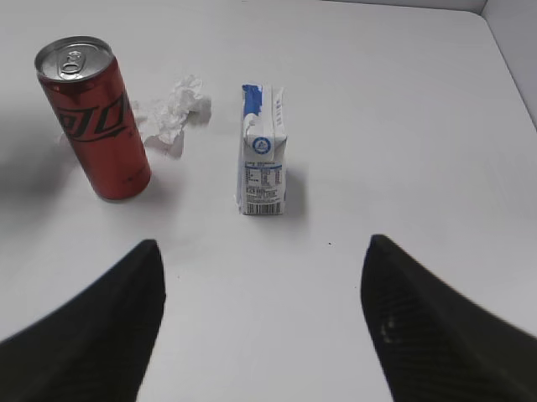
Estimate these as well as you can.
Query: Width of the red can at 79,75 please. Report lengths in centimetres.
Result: The physical width of the red can at 79,75 comes out to 5.3 centimetres.
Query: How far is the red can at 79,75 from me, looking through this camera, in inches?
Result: The z-distance from the camera to the red can at 79,75 is 11.3 inches.
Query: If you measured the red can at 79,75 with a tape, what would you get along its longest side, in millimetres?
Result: Based on the photo, the length of the red can at 79,75 is estimated at 145 millimetres.
